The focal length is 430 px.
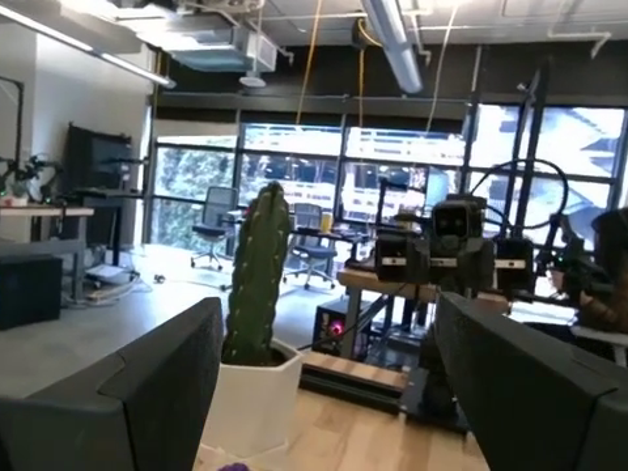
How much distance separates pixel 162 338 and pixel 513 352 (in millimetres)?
63

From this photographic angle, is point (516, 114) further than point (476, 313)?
Yes

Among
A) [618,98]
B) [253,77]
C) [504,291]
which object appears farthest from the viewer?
[253,77]

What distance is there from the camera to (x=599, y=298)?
1989mm

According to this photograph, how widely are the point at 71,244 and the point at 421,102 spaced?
3954mm

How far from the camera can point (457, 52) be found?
15.444 ft

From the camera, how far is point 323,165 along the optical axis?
5.102 m

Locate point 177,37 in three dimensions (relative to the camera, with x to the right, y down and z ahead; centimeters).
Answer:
(-158.4, -229.1, 480.5)

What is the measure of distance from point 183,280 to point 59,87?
2.613m

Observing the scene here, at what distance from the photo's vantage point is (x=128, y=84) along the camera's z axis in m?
5.390

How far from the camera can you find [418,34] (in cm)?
446.4

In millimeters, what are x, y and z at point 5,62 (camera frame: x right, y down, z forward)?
(-3331, -1876, 4352)

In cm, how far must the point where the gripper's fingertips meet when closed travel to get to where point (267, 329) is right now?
46.1

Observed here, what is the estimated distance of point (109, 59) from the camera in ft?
16.532

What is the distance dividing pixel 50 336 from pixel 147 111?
3.659m

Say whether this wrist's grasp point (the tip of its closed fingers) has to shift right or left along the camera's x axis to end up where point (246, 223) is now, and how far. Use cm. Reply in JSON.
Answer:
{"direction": "left", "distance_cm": 9.0}

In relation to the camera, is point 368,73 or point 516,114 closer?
point 516,114

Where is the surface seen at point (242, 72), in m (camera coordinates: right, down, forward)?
(-0.933, -2.116, 5.468)

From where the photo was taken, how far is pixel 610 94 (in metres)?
4.298

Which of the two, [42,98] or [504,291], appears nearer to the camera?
[504,291]

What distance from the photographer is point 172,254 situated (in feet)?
17.946

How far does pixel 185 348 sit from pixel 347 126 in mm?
5140

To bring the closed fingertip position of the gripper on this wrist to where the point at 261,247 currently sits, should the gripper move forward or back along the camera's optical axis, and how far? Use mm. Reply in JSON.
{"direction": "forward", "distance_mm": 419}

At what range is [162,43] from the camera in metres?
4.939

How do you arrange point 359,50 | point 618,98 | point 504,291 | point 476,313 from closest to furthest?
1. point 476,313
2. point 504,291
3. point 618,98
4. point 359,50

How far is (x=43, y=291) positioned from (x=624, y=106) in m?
5.583

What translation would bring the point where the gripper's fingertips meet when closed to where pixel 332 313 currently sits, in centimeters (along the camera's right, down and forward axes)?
(12.1, 51.0, 278.7)
